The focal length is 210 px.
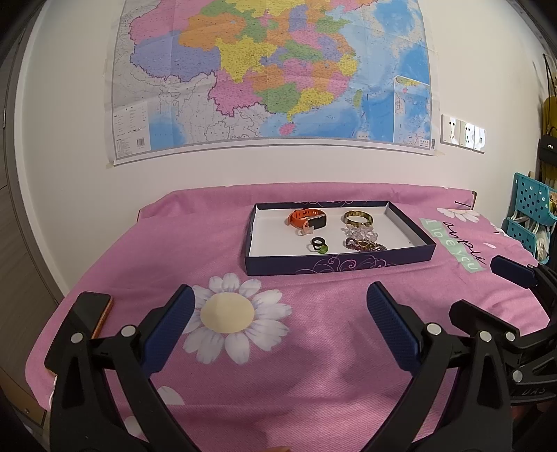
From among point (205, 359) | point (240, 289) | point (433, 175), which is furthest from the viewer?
point (433, 175)

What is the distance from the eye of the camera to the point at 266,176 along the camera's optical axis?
51.5cm

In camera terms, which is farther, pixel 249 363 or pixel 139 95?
pixel 139 95

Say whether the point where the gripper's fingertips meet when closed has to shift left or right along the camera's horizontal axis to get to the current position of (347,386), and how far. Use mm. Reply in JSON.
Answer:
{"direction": "right", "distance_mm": 58}

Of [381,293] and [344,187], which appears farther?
[344,187]

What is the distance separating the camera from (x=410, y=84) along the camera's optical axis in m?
0.400

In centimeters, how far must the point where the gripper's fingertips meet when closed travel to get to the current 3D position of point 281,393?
10.8

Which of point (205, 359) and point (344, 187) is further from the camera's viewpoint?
point (344, 187)

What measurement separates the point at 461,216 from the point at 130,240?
80.4 centimetres

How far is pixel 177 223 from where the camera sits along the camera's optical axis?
17.10 inches

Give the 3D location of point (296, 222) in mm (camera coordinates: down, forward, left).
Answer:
(-5, 393, -29)

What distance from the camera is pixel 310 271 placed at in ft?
0.929

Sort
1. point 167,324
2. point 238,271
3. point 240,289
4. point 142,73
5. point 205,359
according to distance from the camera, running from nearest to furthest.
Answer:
point 167,324 → point 205,359 → point 240,289 → point 238,271 → point 142,73

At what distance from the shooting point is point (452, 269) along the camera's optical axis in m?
0.257

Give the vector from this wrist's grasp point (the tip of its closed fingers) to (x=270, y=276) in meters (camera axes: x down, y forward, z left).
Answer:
(0.035, 0.154, 0.013)

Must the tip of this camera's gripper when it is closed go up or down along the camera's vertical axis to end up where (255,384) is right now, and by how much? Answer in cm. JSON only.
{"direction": "down", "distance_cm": 10.4}

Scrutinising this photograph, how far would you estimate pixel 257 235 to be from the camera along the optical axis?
37.7cm

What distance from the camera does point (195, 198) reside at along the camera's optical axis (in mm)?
505

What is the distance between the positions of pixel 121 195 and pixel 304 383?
664 mm

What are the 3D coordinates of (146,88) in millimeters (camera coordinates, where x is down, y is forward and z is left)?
(-354, 391, 347)

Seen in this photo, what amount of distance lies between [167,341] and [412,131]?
637 mm

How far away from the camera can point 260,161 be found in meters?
0.499

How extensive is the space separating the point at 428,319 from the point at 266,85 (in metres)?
0.527

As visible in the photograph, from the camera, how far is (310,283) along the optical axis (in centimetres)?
26.9

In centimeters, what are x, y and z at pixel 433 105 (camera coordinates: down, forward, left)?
(-33.8, 41.9, -43.3)

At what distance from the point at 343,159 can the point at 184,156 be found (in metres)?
0.397

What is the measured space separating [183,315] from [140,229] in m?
0.414
